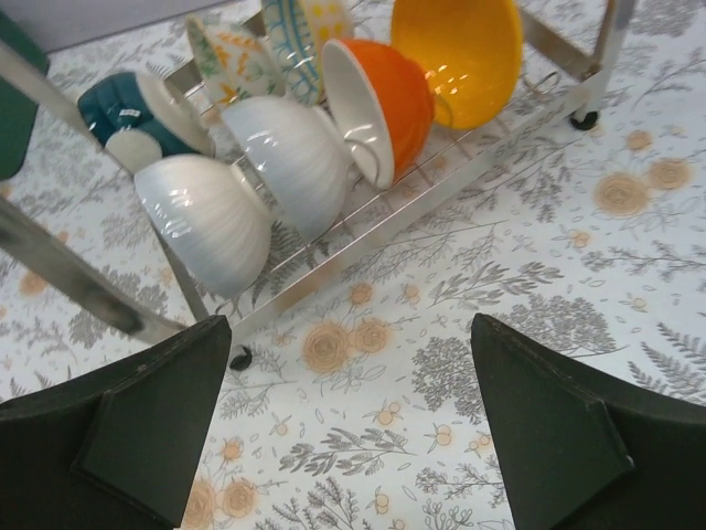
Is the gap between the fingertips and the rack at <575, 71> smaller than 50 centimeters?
yep
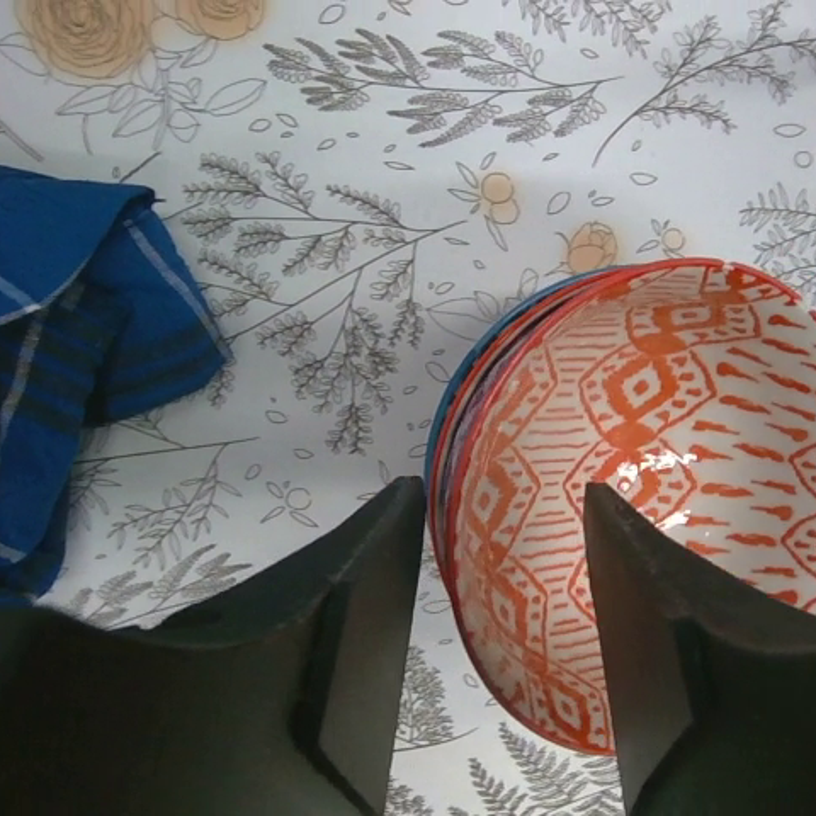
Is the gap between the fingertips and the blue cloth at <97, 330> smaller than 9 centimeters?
nope
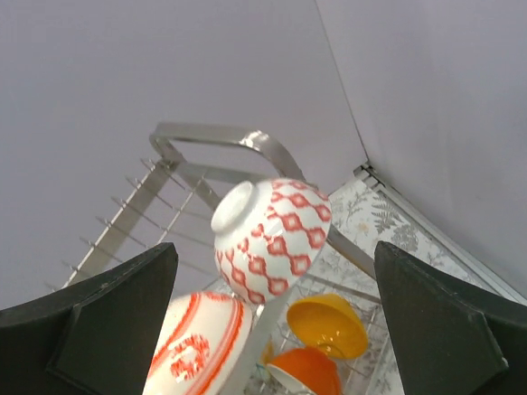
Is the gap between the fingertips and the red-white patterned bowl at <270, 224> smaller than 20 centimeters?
yep
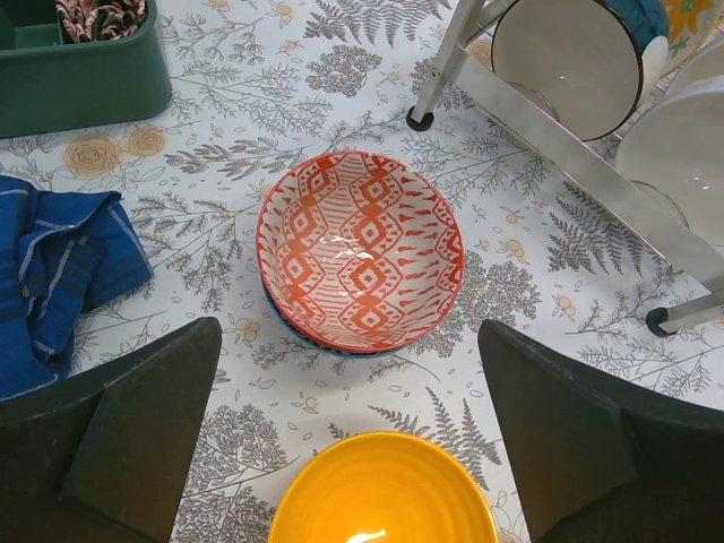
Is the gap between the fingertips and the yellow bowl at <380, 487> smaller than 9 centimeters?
nope
